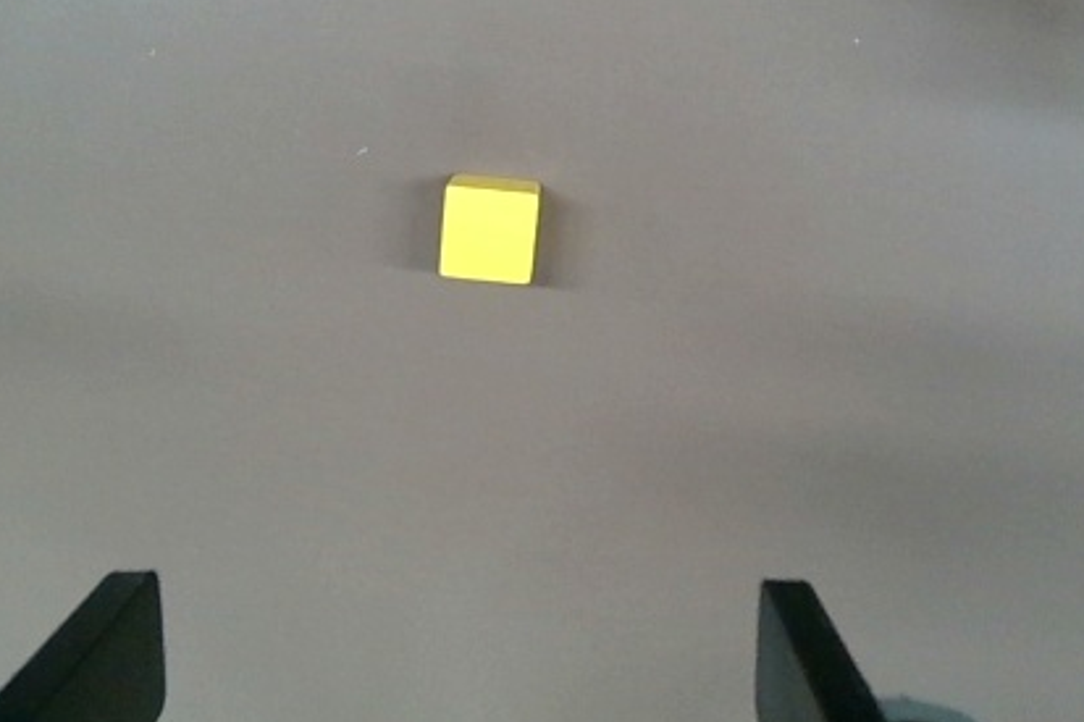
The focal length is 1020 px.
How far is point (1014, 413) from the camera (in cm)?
60.3
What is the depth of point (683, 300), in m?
0.595
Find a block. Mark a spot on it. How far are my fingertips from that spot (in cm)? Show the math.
Where the fingertips would meet: pixel (469, 605), depth ≈ 16.4 cm
Block: pixel (489, 232), depth ≈ 54.2 cm
Ahead = object depth - fingertip depth = 54.2 - 16.4 = 37.8 cm
Right of the fingertips ≈ -1.4 cm
Down from the fingertips ≈ -6.1 cm
Total distance = sqrt(ahead^2 + right^2 + down^2) = sqrt(37.8^2 + (-1.4)^2 + (-6.1)^2) = 38.3 cm
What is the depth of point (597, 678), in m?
0.648
